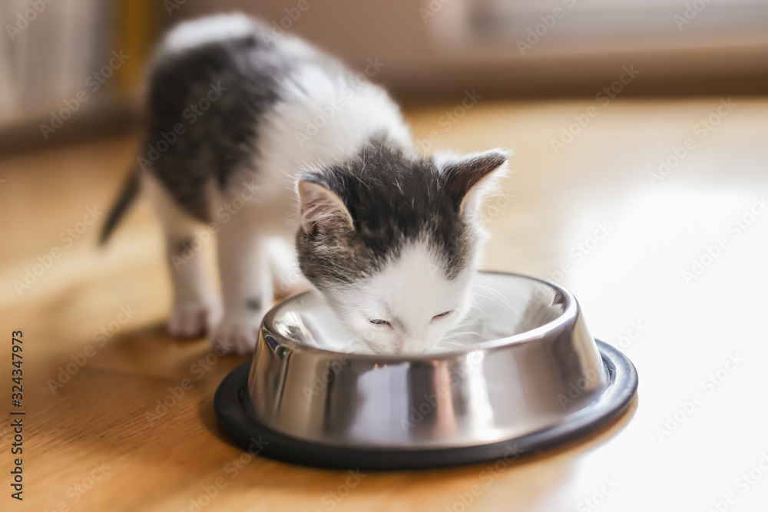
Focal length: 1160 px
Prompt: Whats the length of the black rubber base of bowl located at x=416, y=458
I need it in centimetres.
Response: 17.9

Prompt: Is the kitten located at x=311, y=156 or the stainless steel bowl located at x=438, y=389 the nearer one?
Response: stainless steel bowl

